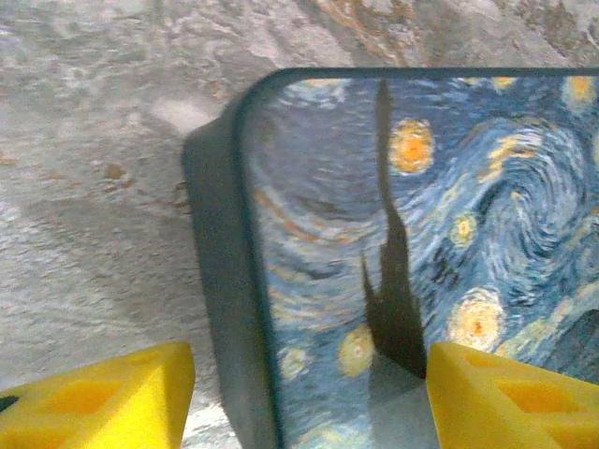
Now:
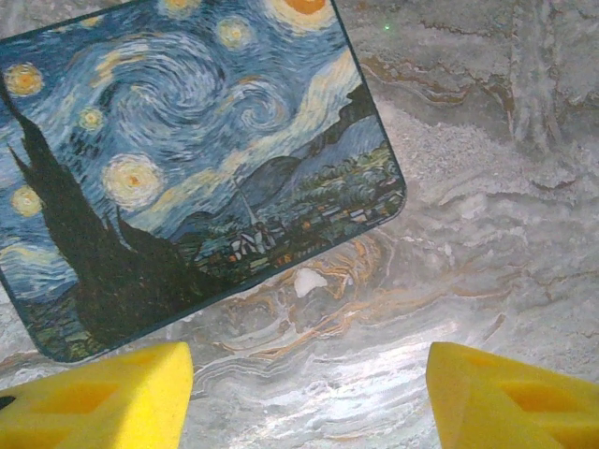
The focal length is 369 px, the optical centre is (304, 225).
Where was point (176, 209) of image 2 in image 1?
hidden
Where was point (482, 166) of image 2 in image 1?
hidden
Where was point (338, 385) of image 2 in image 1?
out of view
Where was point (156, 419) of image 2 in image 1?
on the gripper
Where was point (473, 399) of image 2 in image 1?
on the gripper
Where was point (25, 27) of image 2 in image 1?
out of view
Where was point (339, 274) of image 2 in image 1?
hidden
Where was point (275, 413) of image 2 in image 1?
out of view
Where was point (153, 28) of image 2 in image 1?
[551, 116]
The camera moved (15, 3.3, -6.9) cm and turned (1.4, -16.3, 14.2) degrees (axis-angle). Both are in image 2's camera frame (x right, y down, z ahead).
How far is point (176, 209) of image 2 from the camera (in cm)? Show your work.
Same point in image 1: hidden, so can't triangulate
Depth ≈ 15.4 cm
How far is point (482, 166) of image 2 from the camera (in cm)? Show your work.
Same point in image 1: hidden, so can't triangulate
Depth ≈ 26.9 cm
